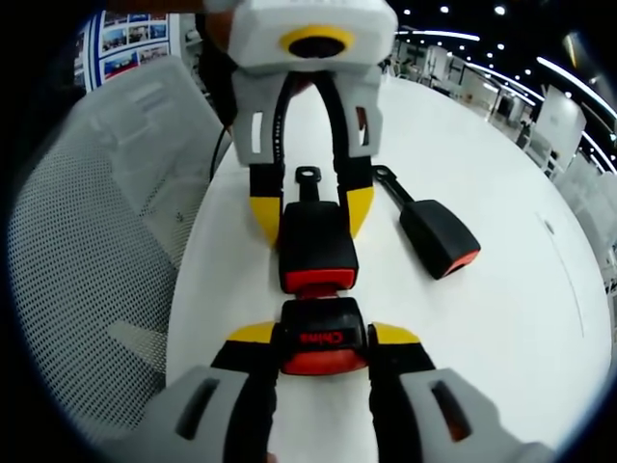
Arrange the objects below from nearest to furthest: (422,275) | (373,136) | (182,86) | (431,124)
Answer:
(373,136), (422,275), (182,86), (431,124)

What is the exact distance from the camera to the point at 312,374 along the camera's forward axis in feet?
0.310

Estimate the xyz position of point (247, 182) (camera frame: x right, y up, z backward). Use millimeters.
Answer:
(-78, 62, -219)

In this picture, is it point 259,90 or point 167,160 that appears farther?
point 167,160

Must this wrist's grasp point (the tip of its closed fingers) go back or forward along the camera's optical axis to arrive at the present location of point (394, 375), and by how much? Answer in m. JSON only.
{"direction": "back", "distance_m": 0.067}

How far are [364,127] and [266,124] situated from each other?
65 millimetres

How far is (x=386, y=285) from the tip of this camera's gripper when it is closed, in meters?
0.061

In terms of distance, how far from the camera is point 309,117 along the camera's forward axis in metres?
0.352

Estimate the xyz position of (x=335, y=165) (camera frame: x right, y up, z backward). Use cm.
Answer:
(1.5, 5.0, -13.7)

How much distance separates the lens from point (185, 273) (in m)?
0.148

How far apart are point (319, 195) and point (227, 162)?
144 mm

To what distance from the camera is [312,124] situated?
12.89 inches

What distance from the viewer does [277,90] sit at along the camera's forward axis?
96 mm

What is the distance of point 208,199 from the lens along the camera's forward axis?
202 millimetres

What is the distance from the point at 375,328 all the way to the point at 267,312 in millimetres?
75

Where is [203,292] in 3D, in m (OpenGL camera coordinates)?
(-0.087, -0.044, -0.139)

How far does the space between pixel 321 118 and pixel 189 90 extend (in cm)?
25.1

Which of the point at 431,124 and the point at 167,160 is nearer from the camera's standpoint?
the point at 167,160

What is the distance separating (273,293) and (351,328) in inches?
2.53

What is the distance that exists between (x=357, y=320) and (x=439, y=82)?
5.504m

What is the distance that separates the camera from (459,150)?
1.074ft

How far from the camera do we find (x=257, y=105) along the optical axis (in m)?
0.101

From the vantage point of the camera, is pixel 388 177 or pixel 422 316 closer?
pixel 422 316

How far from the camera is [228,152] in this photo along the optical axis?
264 millimetres

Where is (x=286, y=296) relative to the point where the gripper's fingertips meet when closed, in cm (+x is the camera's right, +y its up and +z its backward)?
(-2.5, 1.9, -1.7)

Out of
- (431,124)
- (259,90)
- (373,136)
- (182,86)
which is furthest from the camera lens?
(431,124)

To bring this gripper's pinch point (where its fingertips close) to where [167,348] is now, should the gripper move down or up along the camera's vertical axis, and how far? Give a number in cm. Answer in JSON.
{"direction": "down", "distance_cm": 2.3}
